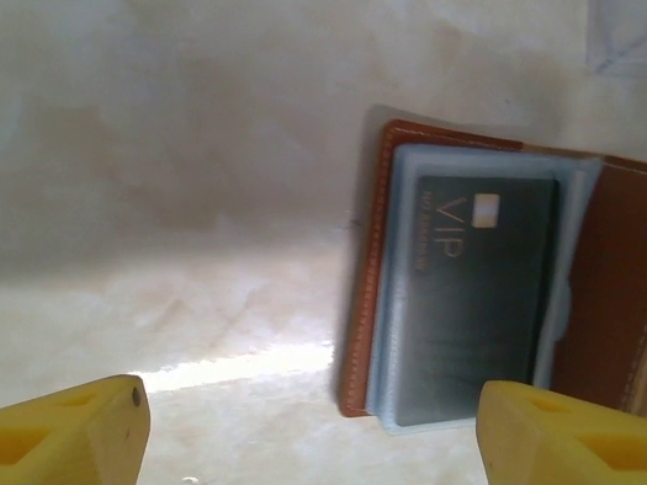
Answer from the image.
The card holder at pixel (640,271) or the dark card at pixel (484,283), which one's closer?
the card holder
Work out whether the spot at (409,85) or the spot at (488,401) is the more distant one.
the spot at (409,85)
So how far away from us is the spot at (293,452) in this picture?
0.178 m
Distance of the spot at (493,126) from the lens?
0.176 m
